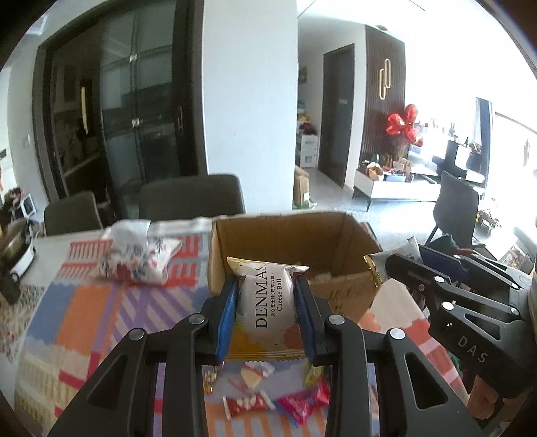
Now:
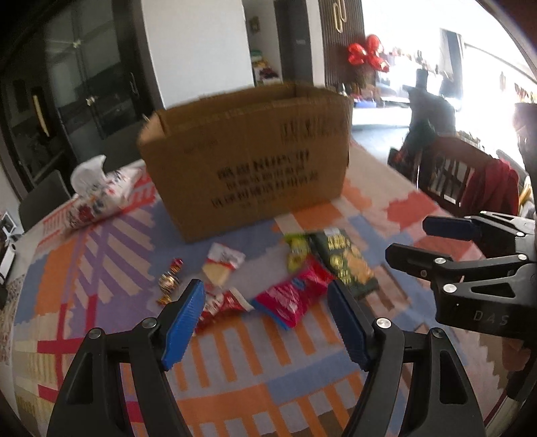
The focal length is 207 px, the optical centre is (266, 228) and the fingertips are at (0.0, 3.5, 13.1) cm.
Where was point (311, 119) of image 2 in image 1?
[353, 287]
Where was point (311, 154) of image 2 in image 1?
[344, 306]
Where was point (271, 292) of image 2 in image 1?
[290, 400]
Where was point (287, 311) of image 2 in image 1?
[299, 415]
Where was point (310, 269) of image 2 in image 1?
[320, 389]
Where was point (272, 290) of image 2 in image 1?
[291, 399]
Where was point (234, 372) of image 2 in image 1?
out of view
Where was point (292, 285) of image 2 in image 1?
[306, 401]
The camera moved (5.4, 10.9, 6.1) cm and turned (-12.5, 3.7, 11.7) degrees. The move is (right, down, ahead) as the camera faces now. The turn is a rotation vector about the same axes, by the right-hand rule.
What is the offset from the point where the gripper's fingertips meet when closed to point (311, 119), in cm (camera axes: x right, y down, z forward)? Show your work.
Same point in image 1: (353, 287)
Lens distortion: too large to triangulate
Depth by eye ≈ 18.3 cm
Right of the camera ≈ 4.6 cm
Down from the camera ≈ -10.9 cm
Offset = (right, down, depth) − fingertips = (4.6, -10.9, 18.3) − (0.0, 3.5, 13.1) = (4.6, -14.4, 5.2) cm
Would closing now pinch that exact spot? no
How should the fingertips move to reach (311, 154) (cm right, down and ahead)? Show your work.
Same point in image 1: (344, 306)
Lens distortion: too large to triangulate
Depth by eye ≈ 21.5 cm
Right of the camera ≈ 5.0 cm
Down from the camera ≈ -8.2 cm
Offset = (right, down, depth) − fingertips = (5.0, -8.2, 21.5) − (0.0, 3.5, 13.1) = (5.0, -11.7, 8.4) cm
Would closing now pinch that exact spot? no
